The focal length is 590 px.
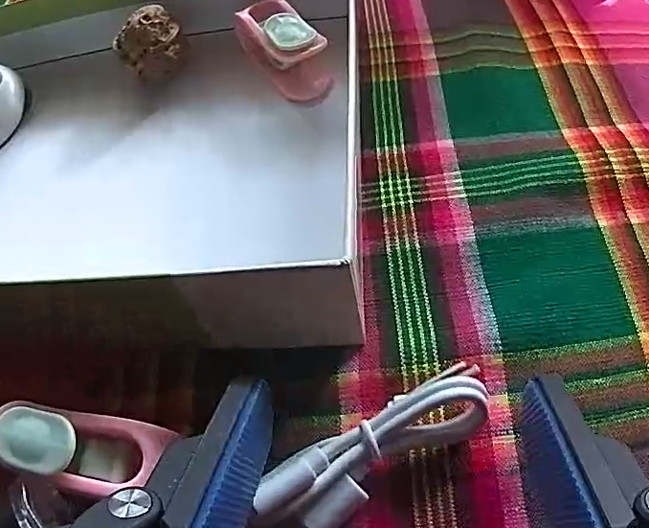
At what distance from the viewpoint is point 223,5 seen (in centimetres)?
21.6

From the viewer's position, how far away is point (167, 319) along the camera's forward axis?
0.13m

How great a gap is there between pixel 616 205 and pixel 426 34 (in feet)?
0.34

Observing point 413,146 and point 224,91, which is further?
point 224,91

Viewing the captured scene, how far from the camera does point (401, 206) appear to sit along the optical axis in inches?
6.52

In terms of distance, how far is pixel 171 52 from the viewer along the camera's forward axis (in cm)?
20.0

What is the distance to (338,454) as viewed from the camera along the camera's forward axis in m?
0.12

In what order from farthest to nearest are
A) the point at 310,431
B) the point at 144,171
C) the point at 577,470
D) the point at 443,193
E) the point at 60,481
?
the point at 144,171
the point at 443,193
the point at 310,431
the point at 60,481
the point at 577,470

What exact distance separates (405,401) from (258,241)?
0.214 feet

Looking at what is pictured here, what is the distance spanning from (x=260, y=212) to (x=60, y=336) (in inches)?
2.65

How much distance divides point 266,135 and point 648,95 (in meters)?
0.14

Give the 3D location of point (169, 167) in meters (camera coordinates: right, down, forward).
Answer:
(-0.051, -0.031, 0.187)

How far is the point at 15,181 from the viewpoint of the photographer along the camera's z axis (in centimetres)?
19.6

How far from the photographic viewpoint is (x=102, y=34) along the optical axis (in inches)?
8.91

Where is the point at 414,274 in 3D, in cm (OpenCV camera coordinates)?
(2.3, 0.3, 15.2)

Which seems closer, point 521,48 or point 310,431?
point 310,431

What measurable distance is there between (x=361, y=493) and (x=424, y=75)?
0.14m

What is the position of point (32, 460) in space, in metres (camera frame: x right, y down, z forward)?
(-0.065, 0.043, 0.113)

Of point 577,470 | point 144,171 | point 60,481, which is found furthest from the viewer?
point 144,171

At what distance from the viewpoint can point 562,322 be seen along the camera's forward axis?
5.42 inches

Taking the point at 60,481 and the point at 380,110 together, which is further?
the point at 380,110

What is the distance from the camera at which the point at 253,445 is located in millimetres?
105
